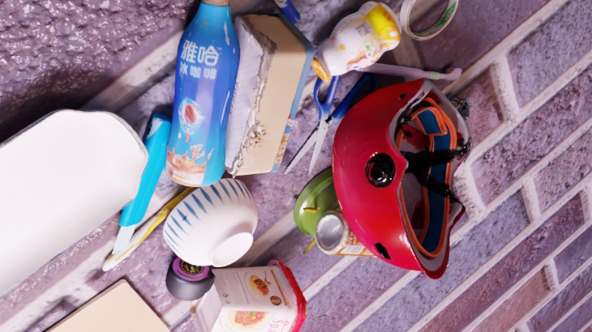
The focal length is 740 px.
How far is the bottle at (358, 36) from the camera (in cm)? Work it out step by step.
Opposite edges: (320, 76), (397, 21)
Actual span across the view ~ 11.0 cm
Span in the image = sqrt((397 - 320)**2 + (76 - 21)**2) = 95 px
Distance from the camera = focal length * actual span / span in the image = 740 * 11.0 / 95 = 85.7 cm
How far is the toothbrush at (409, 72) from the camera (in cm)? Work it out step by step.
Opposite edges: (359, 69), (460, 75)
Actual span across the view ~ 13.3 cm
Span in the image = sqrt((460 - 359)**2 + (75 - 69)**2) = 101 px
Distance from the camera = focal length * actual span / span in the image = 740 * 13.3 / 101 = 97.4 cm
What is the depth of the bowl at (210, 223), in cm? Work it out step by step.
Opposite edges: (165, 223), (257, 223)
Actual span across the view ~ 11.1 cm
Span in the image = 257 - 165 = 92 px
Distance from the camera = focal length * actual span / span in the image = 740 * 11.1 / 92 = 89.3 cm
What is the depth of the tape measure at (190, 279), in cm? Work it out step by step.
Opposite edges: (166, 273), (212, 285)
Actual span across the view ~ 6.0 cm
Span in the image = sqrt((212 - 166)**2 + (285 - 273)**2) = 48 px
Distance from the camera = focal length * actual span / span in the image = 740 * 6.0 / 48 = 92.5 cm
